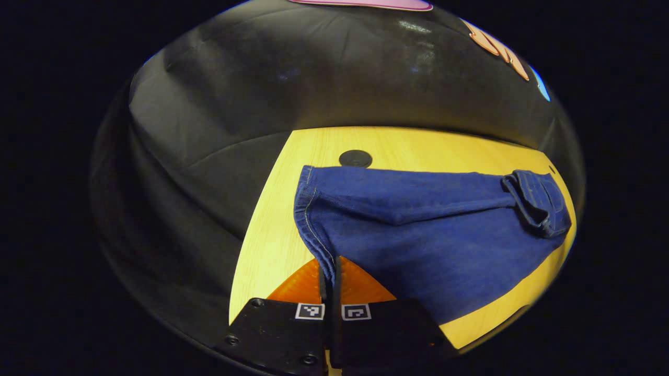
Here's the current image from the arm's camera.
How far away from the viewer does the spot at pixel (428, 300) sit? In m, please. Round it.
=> 0.11 metres.
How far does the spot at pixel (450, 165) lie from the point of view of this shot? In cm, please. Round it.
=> 25 centimetres.
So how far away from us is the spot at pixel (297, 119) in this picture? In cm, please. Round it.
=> 33 centimetres.
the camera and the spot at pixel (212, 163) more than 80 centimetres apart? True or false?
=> False.
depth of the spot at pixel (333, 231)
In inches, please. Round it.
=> 7 inches.
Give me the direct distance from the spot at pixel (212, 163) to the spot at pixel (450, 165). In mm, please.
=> 554 millimetres.
